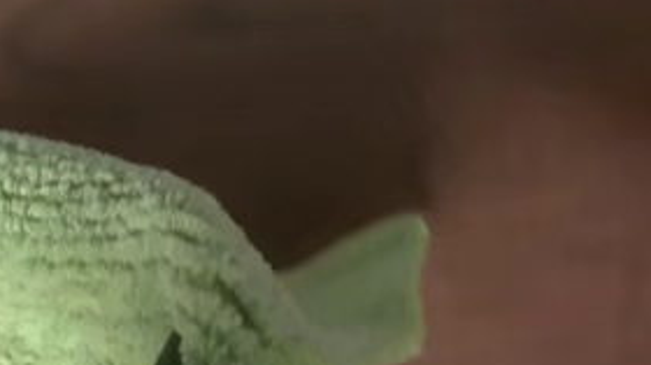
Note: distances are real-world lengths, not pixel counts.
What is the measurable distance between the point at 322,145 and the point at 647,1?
148 mm

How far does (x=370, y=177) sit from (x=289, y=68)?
0.209 ft

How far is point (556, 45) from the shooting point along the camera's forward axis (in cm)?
33.2

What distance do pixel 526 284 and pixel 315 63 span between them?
0.128 m

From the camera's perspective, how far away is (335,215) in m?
0.327

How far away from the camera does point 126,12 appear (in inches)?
14.44

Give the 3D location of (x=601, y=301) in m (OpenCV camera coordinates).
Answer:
(0.101, 0.043, 0.306)

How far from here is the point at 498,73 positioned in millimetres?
332

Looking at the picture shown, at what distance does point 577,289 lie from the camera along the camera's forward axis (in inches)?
12.11

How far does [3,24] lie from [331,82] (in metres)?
0.181

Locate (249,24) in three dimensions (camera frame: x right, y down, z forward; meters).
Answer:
(-0.037, -0.076, 0.356)

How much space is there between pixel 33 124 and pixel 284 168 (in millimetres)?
131

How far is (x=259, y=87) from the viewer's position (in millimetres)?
346

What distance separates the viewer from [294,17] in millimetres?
353

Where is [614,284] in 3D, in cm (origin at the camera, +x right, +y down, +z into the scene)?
(10.6, 3.7, 30.6)

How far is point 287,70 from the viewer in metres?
0.346

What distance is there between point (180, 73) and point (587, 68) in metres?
0.178

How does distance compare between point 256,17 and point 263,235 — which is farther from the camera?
point 256,17

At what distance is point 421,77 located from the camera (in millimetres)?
337
